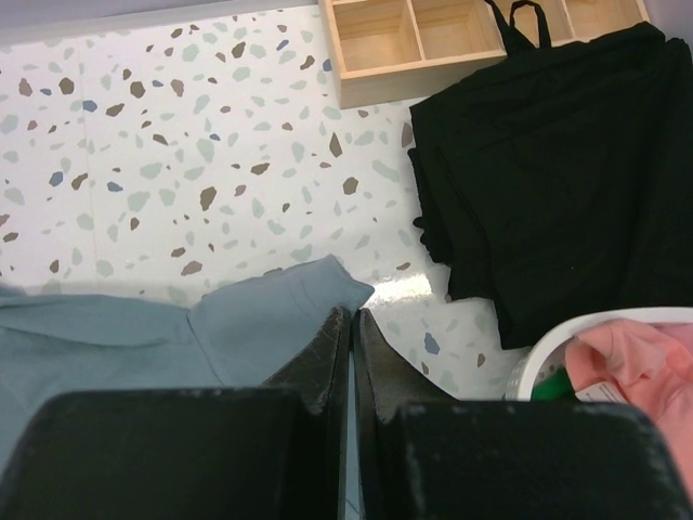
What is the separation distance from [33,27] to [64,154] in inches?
5.82

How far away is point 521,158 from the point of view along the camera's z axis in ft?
1.216

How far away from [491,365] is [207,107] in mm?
379

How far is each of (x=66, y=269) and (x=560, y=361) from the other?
464 millimetres

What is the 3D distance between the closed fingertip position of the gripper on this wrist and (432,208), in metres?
0.251

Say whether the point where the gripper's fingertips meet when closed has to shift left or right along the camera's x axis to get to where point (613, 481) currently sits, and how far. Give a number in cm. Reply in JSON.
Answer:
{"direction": "right", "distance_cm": 1.9}

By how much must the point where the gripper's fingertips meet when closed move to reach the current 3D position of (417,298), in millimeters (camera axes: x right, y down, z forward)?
(61, 12, 260)

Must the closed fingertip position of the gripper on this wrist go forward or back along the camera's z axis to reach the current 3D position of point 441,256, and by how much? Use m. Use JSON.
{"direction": "forward", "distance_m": 0.242}

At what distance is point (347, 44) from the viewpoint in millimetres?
447

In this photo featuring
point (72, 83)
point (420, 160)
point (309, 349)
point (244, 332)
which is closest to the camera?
point (309, 349)

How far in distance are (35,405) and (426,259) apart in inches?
14.75

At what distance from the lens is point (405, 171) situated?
1.410ft

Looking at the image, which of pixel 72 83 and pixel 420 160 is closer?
pixel 420 160

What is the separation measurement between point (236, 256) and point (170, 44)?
238 millimetres

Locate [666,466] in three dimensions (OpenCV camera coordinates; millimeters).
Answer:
(23, 14, 31)

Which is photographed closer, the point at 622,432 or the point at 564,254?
the point at 622,432

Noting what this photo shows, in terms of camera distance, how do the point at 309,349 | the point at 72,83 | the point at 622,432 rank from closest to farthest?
the point at 622,432 < the point at 309,349 < the point at 72,83

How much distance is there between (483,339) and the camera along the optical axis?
405 millimetres

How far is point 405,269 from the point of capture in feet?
1.356

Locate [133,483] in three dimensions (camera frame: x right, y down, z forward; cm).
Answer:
(-1.5, 1.5, 2.9)

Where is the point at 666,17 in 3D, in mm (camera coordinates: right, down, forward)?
(292, -234, 396)

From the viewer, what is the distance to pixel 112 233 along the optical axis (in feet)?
1.330

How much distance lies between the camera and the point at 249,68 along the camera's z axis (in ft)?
1.447

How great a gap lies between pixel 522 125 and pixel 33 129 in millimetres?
471

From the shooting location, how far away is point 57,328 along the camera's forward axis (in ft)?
1.205

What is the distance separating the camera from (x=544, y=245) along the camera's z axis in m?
0.366

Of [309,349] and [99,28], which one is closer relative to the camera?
[309,349]
